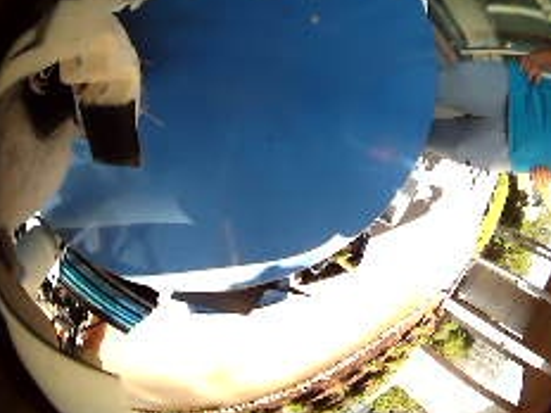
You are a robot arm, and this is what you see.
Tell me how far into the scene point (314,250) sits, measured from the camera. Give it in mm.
Around 368 millimeters.
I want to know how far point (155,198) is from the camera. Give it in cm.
Around 22.9 centimeters.
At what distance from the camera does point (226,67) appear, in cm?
Its depth is about 19.2 centimeters.
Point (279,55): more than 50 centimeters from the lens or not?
no
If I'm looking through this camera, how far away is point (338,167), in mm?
311 millimeters, roughly.
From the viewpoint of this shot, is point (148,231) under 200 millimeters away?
no
